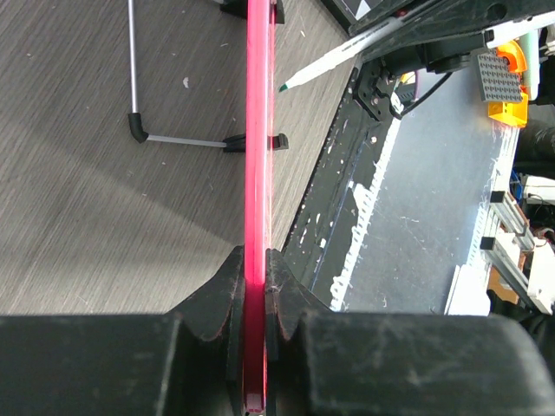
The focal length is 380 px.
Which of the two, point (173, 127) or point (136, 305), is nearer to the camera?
point (136, 305)

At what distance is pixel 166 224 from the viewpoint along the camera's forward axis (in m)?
0.34

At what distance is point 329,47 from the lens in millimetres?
496

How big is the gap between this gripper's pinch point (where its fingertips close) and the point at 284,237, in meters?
0.30

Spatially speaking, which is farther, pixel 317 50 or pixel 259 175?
pixel 317 50

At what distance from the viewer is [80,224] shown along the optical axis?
0.967 ft

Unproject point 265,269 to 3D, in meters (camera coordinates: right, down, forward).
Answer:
(-0.004, 0.018, 0.113)

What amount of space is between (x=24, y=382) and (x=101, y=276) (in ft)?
1.00

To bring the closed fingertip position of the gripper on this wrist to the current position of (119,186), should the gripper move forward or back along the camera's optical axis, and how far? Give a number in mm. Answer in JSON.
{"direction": "forward", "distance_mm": 166}

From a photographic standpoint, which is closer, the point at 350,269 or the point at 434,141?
the point at 350,269

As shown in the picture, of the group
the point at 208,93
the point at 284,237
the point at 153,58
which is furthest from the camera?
the point at 284,237

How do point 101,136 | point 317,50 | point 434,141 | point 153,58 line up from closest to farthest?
point 101,136, point 153,58, point 317,50, point 434,141

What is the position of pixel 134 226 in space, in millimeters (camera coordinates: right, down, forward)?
(-126, 16, 324)

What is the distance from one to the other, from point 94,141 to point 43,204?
0.212ft

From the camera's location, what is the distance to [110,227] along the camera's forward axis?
12.22 inches

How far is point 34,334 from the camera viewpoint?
3.2cm

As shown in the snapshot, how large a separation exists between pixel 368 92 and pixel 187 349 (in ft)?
1.81

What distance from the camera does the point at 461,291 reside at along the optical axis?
29.48 inches

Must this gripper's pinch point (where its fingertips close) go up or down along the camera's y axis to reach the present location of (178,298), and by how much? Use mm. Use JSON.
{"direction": "down", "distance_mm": 68}

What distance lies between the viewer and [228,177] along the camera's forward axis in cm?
39.0

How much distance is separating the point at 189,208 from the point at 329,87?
10.16 inches

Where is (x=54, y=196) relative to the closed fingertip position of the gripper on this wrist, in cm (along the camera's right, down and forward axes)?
(-16.4, -2.8, 13.3)

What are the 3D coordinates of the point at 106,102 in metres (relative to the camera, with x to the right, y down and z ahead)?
(-0.144, -0.089, 0.307)

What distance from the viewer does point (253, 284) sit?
10.4 cm

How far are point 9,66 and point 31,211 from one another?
0.352ft

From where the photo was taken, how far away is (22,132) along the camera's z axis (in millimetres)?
268

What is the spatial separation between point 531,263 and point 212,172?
95.1 centimetres
